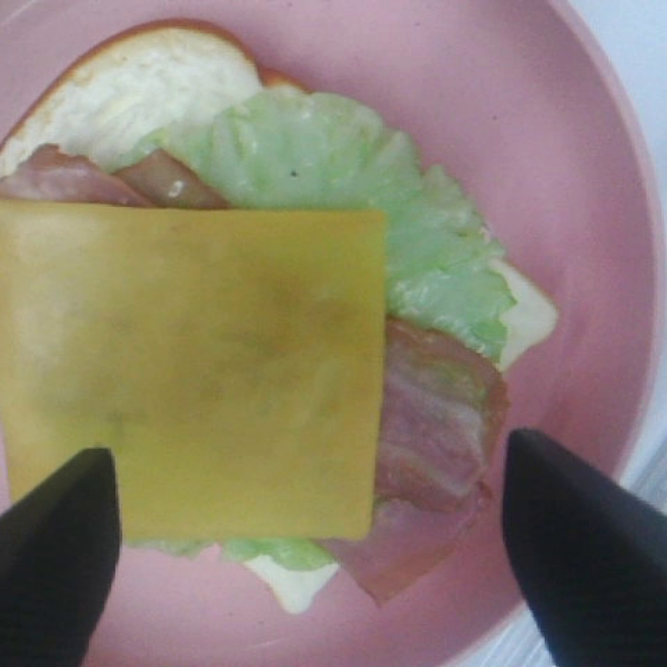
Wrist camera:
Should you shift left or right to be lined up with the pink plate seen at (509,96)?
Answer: Right.
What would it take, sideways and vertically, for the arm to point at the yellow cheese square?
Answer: Left 2.0 centimetres / up 1.2 centimetres.
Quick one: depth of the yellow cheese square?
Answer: About 14.9 centimetres.
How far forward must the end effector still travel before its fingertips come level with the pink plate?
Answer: About 8.7 centimetres.
